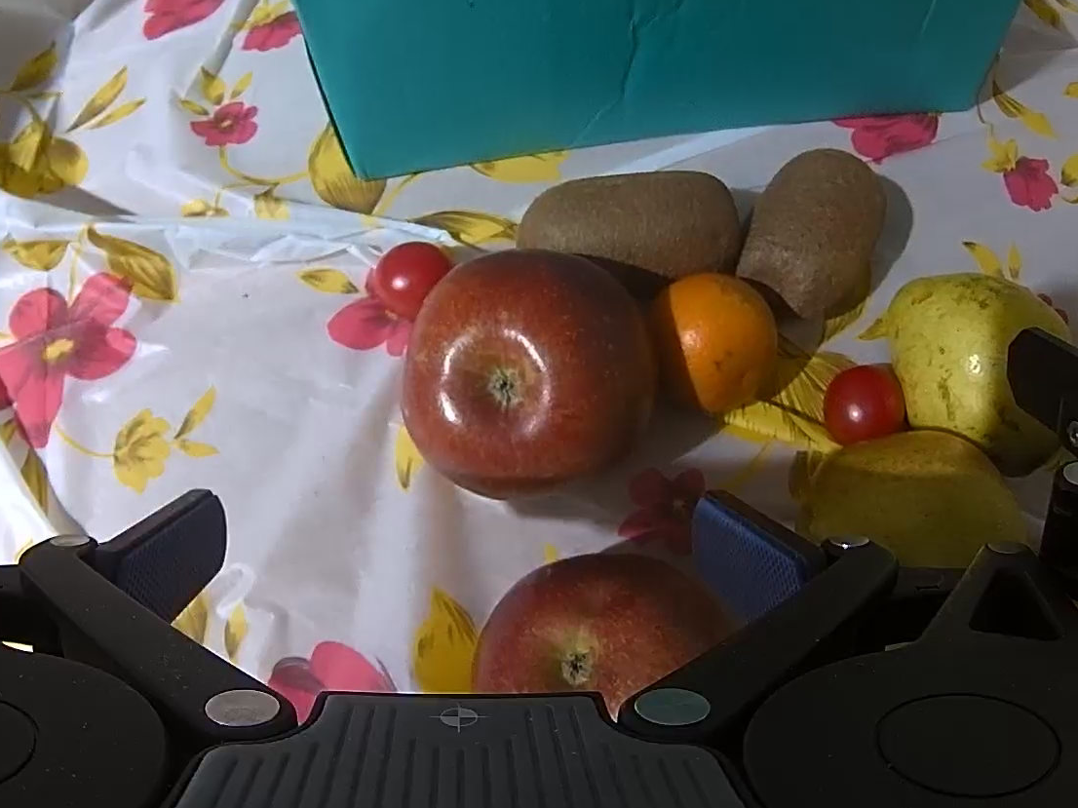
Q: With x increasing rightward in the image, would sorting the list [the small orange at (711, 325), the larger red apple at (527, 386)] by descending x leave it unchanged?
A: yes
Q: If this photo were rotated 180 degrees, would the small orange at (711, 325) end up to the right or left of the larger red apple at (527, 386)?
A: left
